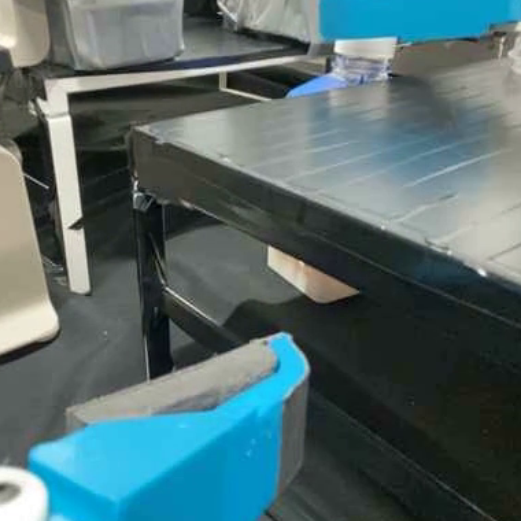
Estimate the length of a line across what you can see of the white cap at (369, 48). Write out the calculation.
Real size ≈ 3.9 cm
Edge pixels: (335, 48), (395, 48)
Size in pixels = 395 - 335 = 60 px
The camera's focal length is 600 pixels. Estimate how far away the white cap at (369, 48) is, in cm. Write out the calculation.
Depth = focal length * real size / size in pixels = 600 * 3.9 / 60 = 39.0 cm
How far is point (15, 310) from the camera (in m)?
0.38
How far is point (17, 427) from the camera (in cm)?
33.0
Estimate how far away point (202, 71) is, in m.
0.44
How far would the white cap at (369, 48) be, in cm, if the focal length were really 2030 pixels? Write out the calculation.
Depth = focal length * real size / size in pixels = 2030 * 3.9 / 60 = 131.9 cm
